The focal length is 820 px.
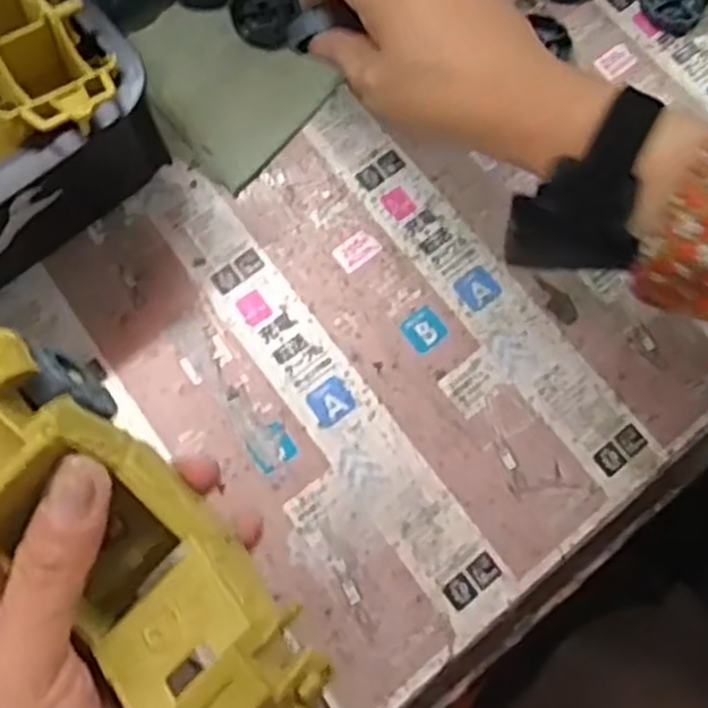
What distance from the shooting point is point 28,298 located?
433mm

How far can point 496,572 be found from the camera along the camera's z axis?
1.313 ft

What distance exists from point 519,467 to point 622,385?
69 millimetres

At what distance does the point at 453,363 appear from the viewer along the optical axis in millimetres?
422

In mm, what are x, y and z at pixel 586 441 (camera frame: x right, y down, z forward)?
(114, 41, 411)

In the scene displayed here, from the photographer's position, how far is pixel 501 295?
1.406ft

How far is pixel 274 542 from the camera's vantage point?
0.403 metres

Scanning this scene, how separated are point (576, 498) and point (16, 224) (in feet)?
0.963

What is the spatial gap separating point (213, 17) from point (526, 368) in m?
0.266

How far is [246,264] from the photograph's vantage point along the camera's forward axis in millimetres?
434

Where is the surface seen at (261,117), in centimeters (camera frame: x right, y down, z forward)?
(-5.2, -13.3, 45.0)

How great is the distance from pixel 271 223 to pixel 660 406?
0.222 metres

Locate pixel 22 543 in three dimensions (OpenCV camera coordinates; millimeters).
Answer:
(-102, 56, 269)

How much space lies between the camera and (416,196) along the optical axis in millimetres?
441

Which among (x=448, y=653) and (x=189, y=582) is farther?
(x=448, y=653)

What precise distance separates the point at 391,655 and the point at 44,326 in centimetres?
23.2

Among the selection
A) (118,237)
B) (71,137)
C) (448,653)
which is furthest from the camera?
(118,237)

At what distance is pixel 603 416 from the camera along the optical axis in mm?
415

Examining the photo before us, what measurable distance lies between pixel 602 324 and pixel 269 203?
0.187 meters

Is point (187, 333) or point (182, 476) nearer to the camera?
point (182, 476)

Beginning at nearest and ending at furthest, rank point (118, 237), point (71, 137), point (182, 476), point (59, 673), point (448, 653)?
point (59, 673) < point (182, 476) < point (71, 137) < point (448, 653) < point (118, 237)

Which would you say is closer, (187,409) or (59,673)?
(59,673)

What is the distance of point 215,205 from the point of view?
441mm
